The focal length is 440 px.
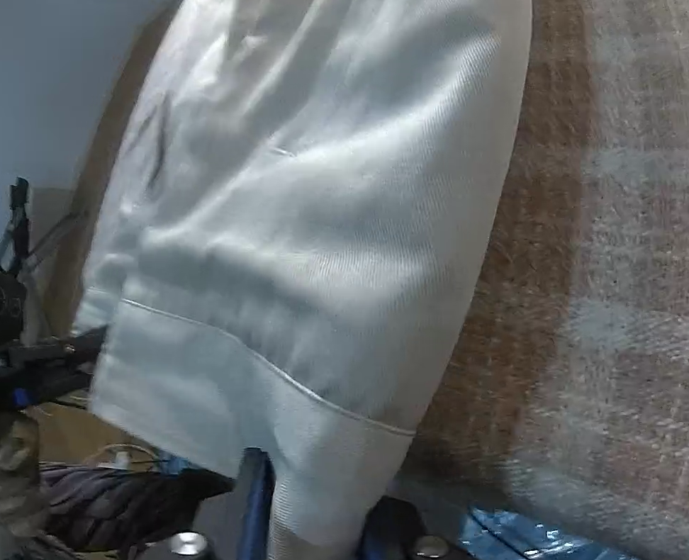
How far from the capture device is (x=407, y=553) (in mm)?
74

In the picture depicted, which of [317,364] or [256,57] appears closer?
[317,364]

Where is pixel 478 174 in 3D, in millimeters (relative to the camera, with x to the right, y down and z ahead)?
(28, -23, 87)

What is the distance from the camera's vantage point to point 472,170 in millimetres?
87

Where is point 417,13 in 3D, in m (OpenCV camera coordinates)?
(0.021, -0.072, 0.101)

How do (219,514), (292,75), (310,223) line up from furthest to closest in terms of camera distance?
(292,75) > (310,223) > (219,514)

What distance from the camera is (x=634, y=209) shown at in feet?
0.286

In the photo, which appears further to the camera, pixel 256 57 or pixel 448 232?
pixel 256 57

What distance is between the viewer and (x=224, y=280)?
14.0 cm

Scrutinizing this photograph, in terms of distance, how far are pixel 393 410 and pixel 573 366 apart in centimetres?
4.4

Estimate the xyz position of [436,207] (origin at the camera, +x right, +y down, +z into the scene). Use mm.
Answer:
(19, -15, 88)

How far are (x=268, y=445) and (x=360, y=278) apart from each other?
0.051m

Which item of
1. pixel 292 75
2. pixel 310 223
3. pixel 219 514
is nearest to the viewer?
pixel 219 514

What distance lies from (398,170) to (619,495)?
0.087 metres

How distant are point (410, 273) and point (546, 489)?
2.37 inches

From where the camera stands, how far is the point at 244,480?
94mm

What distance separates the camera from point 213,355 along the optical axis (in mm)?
143

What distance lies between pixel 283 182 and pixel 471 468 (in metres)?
0.099

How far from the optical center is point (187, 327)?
154mm

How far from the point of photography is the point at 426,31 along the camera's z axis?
9.9 centimetres

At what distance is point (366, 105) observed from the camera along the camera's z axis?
0.119 m

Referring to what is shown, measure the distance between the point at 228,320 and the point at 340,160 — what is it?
6.2cm

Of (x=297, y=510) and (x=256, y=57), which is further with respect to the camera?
(x=256, y=57)
